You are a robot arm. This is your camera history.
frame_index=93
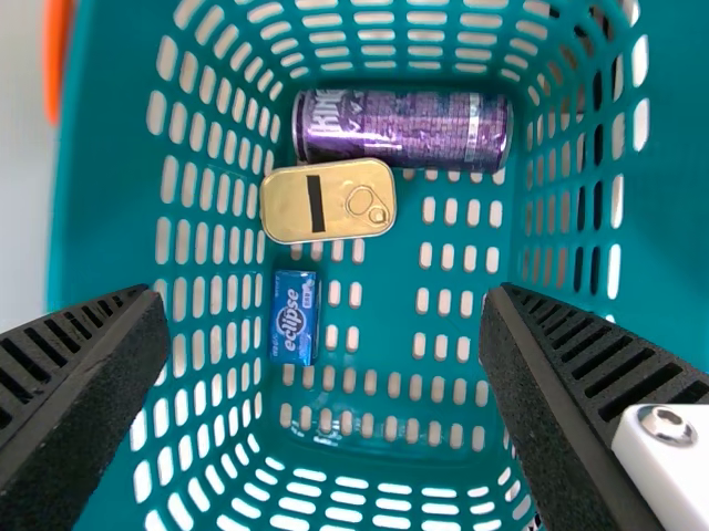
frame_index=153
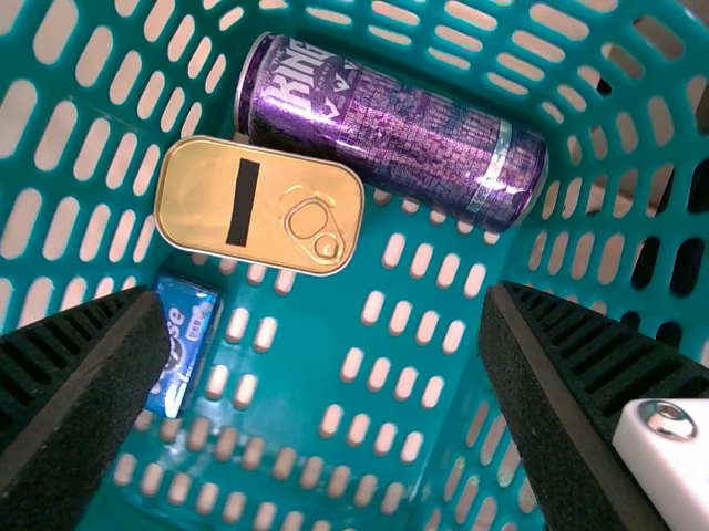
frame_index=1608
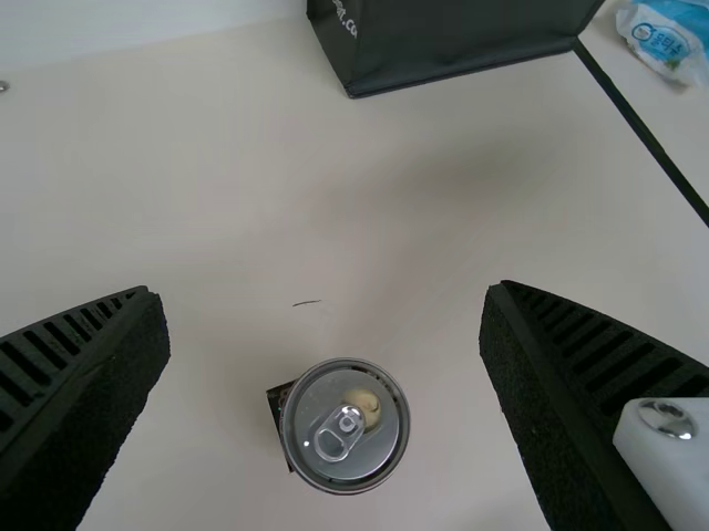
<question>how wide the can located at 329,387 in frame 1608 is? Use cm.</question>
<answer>Approximately 5.5 centimeters.</answer>
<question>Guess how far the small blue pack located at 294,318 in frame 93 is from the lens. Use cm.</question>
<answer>I'd say 34.8 centimeters.</answer>
